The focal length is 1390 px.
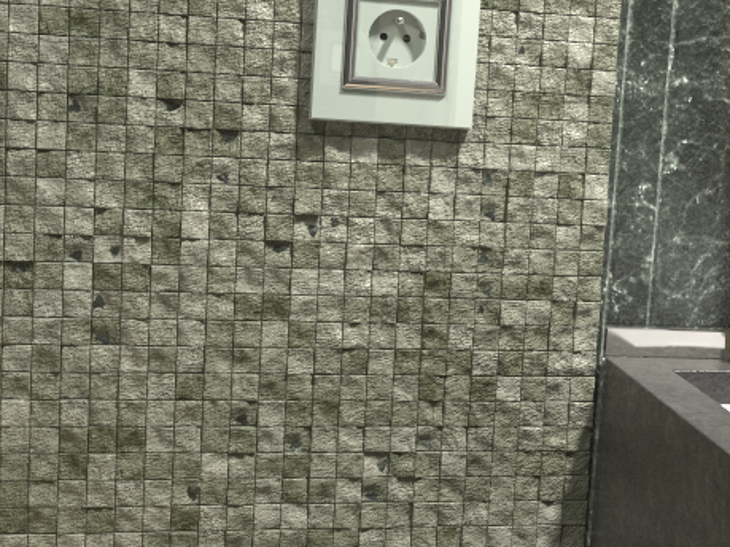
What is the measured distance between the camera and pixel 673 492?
36.8 inches

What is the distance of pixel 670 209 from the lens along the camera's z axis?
1097 mm

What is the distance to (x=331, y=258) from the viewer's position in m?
1.07

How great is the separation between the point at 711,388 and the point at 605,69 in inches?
10.4

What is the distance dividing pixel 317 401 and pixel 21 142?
0.29m

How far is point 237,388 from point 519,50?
1.10 ft

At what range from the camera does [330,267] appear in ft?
3.52

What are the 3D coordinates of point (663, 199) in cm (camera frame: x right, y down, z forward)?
(24, -6, 110)

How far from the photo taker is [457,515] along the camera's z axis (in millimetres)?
1115

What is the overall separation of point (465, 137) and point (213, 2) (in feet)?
0.69

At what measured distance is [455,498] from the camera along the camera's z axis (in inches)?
43.8

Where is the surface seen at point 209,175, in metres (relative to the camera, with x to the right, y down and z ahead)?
(-0.11, -0.07, 1.05)

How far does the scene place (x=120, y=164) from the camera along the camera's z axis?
1043 mm

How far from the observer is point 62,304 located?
106 centimetres

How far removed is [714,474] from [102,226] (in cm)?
48

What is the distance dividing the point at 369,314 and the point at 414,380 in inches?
2.5

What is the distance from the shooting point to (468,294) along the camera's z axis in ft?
3.56

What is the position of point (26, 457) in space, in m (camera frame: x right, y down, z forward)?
(-0.25, 0.13, 1.07)
